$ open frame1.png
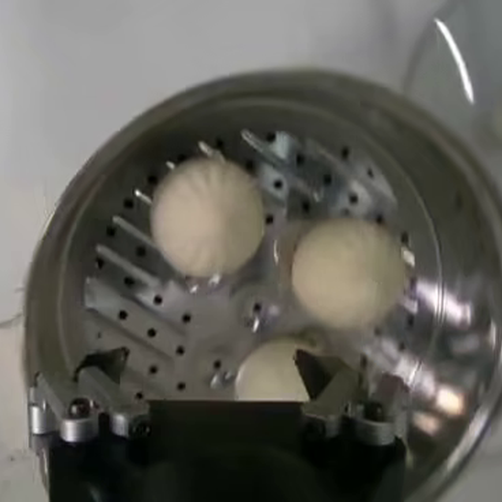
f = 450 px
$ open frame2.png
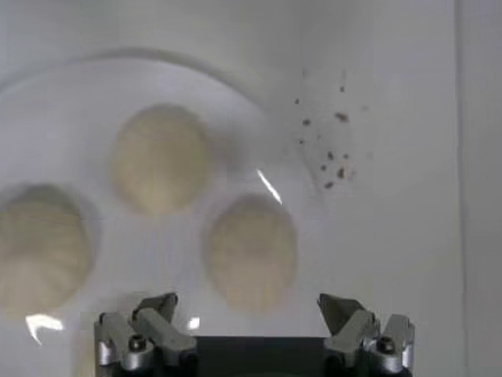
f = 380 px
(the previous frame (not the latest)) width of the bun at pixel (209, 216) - 0.077 metres
